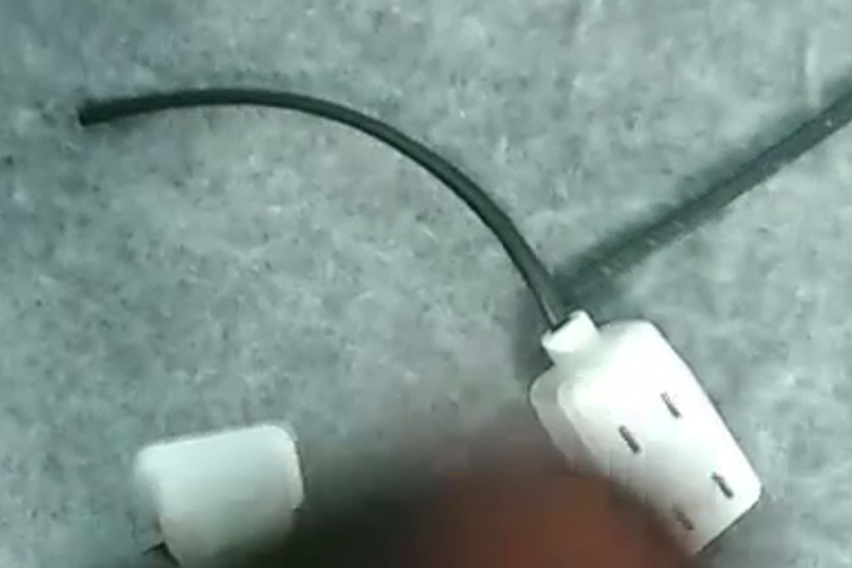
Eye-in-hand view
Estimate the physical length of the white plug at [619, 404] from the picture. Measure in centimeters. 5.5 cm.
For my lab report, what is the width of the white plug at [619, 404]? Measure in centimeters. 2.9 cm.
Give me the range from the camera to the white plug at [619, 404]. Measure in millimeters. 208 mm.
